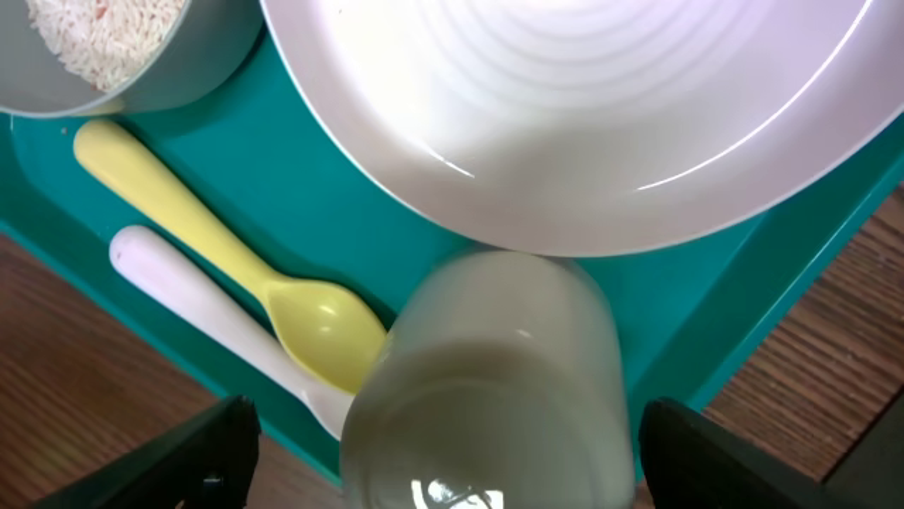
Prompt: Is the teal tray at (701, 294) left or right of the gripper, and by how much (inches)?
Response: 3.4 in to the right

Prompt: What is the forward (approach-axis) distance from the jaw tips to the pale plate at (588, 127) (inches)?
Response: 3.3 in

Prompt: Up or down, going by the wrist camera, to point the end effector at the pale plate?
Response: Up

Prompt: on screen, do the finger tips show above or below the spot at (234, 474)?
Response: Above

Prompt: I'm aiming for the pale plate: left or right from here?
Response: Right

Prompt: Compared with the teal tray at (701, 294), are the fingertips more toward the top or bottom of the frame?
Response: Bottom

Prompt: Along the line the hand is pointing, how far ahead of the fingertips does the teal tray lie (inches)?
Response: 2.5 in

